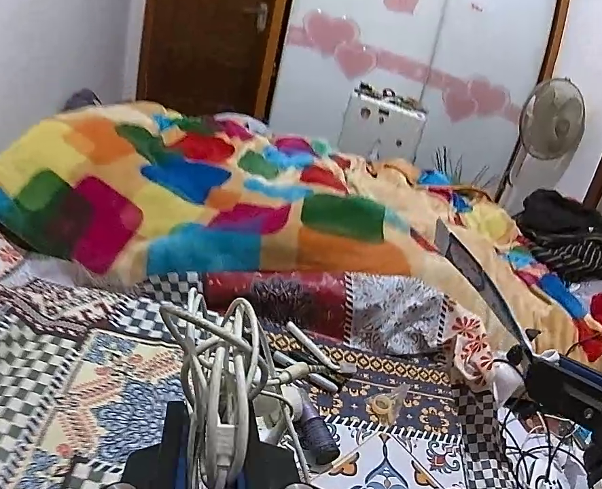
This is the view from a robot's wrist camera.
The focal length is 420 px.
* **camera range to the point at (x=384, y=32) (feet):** 6.5
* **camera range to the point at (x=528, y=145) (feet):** 5.7
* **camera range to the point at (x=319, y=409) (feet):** 1.4
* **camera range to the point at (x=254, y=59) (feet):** 8.5
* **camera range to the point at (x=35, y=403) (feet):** 1.1
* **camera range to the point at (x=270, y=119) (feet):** 7.2
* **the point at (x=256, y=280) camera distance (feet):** 2.0
